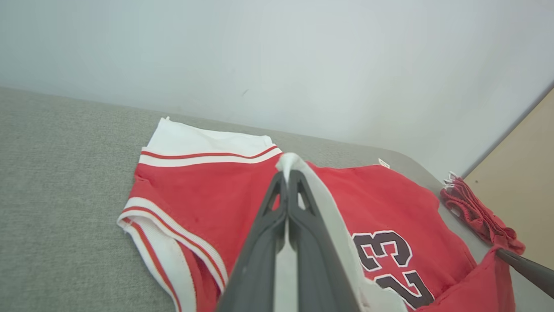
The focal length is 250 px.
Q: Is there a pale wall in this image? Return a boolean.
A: True
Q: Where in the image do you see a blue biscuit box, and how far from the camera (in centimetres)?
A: Not visible.
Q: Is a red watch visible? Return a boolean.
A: False
